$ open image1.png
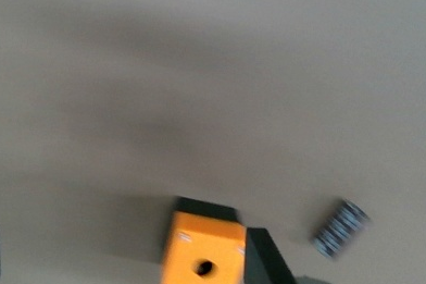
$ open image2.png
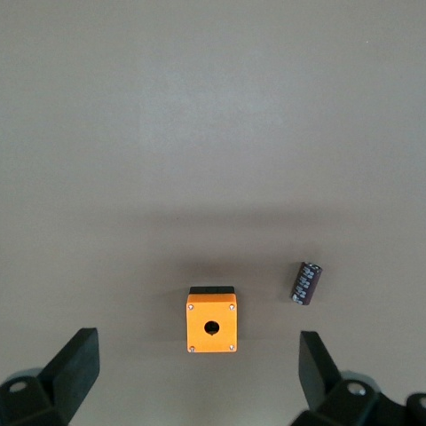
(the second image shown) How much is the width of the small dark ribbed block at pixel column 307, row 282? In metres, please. 0.033
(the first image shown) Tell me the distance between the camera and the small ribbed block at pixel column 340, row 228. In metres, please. 0.456
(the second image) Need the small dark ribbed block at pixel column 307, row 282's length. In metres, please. 0.064
